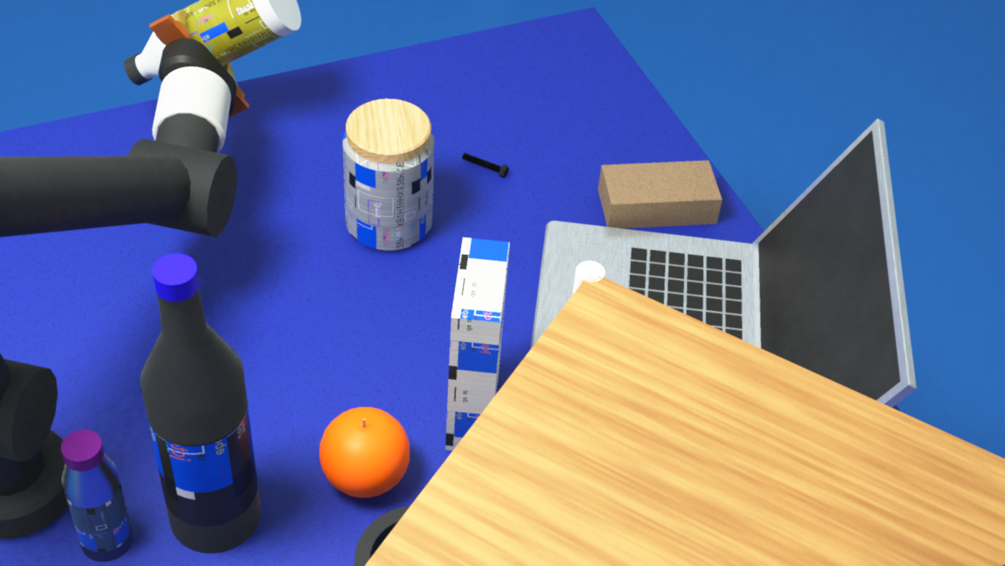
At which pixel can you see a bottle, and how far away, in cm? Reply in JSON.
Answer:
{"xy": [199, 419], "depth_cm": 102.5}

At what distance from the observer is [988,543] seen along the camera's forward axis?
1.558 feet

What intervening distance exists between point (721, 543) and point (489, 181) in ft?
3.401

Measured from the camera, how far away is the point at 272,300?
1.350 meters

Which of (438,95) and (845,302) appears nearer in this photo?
(845,302)

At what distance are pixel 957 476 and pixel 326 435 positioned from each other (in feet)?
2.455

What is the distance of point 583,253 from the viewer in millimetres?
1400

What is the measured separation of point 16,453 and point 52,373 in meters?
0.071

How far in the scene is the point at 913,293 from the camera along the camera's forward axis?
8.051 feet

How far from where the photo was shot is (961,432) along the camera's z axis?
224.8 centimetres

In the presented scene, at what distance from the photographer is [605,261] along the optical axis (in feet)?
4.574

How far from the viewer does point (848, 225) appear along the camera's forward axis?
4.133 ft

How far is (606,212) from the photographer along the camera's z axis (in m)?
1.442

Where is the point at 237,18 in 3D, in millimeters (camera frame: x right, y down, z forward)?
(-259, -259, 1370)

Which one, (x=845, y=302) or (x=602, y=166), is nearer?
(x=845, y=302)

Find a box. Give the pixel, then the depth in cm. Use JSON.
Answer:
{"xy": [659, 194], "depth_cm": 143.0}

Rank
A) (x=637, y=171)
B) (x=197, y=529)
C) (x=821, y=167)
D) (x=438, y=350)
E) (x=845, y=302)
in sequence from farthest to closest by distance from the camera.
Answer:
(x=821, y=167) > (x=637, y=171) > (x=438, y=350) > (x=845, y=302) > (x=197, y=529)

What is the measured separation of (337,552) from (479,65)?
668 mm

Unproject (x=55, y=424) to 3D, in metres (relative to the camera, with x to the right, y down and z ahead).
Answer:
(-0.395, 0.125, 1.235)
